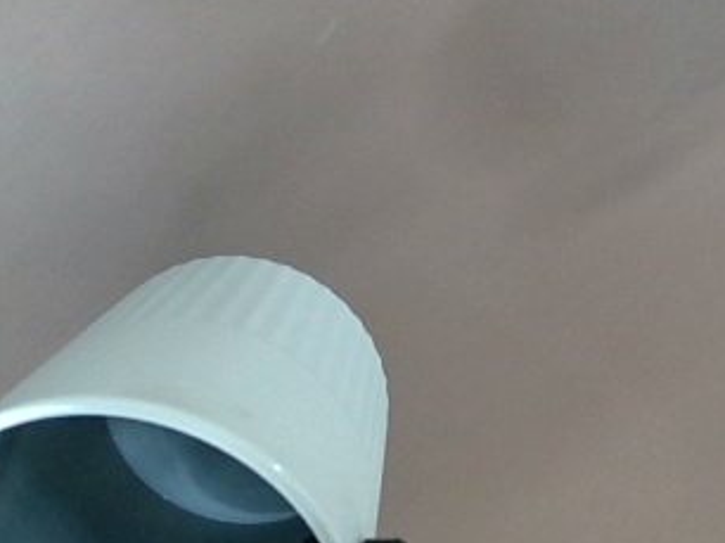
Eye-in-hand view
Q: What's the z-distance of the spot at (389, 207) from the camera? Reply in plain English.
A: The spot at (389, 207) sits about 38.7 centimetres away.
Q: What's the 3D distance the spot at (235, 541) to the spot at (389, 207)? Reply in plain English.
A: About 18.7 centimetres, straight-line.
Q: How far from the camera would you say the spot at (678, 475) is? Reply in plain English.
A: I'd say 43.9 centimetres.
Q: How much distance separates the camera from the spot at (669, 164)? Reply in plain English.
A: I'd estimate 36.8 centimetres.
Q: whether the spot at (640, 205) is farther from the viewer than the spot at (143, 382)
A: Yes
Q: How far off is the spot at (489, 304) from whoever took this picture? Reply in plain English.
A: Around 40.5 centimetres.
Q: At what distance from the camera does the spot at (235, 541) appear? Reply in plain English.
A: About 23.2 centimetres.
